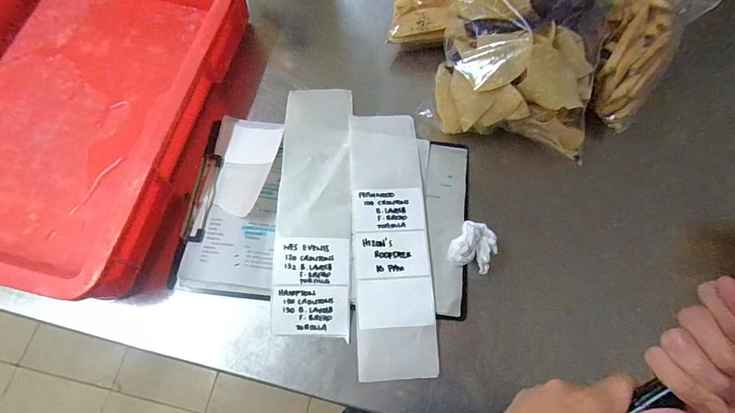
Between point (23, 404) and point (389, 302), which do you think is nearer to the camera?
point (389, 302)

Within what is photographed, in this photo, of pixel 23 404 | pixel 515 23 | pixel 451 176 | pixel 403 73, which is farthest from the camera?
pixel 23 404

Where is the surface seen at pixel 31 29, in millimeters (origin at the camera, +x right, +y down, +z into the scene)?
(-489, -257, 516)

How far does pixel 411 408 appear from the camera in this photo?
1.270 feet

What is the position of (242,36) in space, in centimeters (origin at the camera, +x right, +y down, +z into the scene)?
(-18.4, -25.0, 52.1)

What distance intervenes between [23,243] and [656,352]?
611 mm

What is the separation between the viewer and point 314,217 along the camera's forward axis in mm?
429

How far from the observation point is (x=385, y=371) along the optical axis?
0.394 m

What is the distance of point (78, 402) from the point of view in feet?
3.567

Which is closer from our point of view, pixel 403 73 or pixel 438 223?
pixel 438 223

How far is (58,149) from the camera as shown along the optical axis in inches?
18.34

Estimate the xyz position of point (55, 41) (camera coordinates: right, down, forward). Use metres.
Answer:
(-0.449, -0.237, 0.511)

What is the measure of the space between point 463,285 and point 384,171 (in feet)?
0.556

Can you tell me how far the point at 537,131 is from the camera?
455 mm

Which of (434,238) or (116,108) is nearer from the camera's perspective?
(434,238)

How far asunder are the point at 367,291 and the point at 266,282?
0.383 feet

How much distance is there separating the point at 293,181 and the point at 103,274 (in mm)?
217

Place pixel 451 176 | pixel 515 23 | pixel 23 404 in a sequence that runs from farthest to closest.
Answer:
pixel 23 404 → pixel 451 176 → pixel 515 23

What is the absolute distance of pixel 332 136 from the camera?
471 mm

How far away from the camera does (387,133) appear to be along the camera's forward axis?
47.4cm

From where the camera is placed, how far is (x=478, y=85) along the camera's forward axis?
1.393 ft

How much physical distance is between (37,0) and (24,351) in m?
1.134

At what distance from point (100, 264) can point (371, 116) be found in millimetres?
353
